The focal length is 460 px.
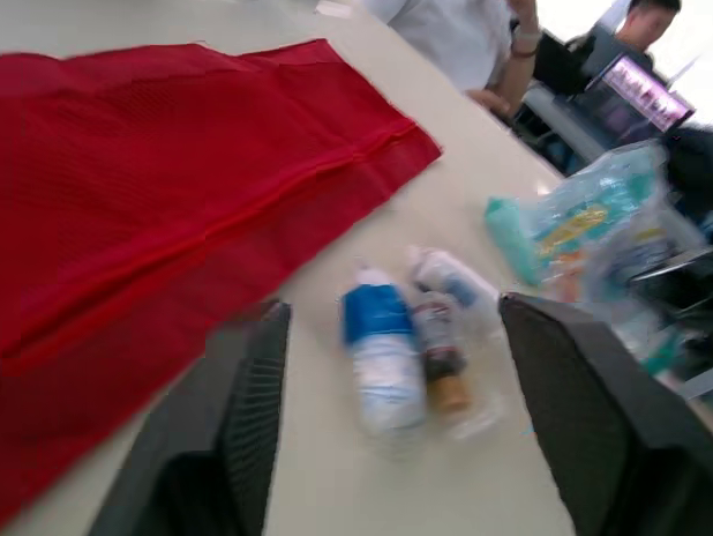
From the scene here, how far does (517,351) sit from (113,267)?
0.535 feet

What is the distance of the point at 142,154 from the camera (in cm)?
24.6

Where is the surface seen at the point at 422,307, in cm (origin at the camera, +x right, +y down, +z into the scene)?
(4.0, 2.4, 27.8)

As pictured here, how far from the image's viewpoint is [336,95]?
43.5cm

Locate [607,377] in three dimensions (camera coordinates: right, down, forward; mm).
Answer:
(36, 16, 65)

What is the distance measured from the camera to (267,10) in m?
0.510

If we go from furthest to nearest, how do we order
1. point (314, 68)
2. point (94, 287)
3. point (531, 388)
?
point (314, 68), point (94, 287), point (531, 388)

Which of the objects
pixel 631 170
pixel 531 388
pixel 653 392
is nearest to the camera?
pixel 653 392

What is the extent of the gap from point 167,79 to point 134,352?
0.691 ft

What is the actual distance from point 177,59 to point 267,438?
331 mm

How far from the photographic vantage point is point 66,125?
231mm

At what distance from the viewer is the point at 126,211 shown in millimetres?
213

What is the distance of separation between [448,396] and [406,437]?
37 mm

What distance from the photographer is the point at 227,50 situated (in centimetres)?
39.8

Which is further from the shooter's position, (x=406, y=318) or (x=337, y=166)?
(x=337, y=166)

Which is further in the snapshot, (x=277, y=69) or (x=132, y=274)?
(x=277, y=69)

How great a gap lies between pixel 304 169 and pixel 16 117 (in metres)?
0.160

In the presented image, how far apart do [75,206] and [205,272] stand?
6.4 centimetres

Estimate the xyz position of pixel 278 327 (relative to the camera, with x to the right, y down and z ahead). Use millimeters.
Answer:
(-16, 12, 92)

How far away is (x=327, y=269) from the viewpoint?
0.272 metres

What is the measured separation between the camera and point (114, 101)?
263 millimetres

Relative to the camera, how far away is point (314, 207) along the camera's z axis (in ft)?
0.961

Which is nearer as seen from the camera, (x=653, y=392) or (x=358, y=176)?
(x=653, y=392)
